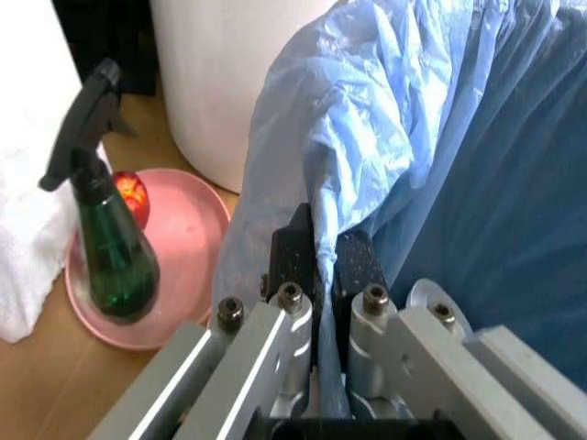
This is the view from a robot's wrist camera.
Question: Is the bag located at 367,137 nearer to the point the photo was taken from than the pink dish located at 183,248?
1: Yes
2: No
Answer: 1: Yes

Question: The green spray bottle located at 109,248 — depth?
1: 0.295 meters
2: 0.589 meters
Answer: 1: 0.295 meters

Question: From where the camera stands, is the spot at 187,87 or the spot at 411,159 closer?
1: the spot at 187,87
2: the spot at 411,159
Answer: 2: the spot at 411,159

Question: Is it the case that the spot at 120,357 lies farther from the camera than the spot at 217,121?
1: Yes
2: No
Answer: 2: No

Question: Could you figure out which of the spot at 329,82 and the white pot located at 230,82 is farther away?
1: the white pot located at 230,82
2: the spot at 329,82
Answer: 1: the white pot located at 230,82

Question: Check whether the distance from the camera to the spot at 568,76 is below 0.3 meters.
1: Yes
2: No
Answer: 1: Yes

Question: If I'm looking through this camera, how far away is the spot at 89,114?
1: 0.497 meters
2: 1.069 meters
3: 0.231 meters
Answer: 3: 0.231 meters

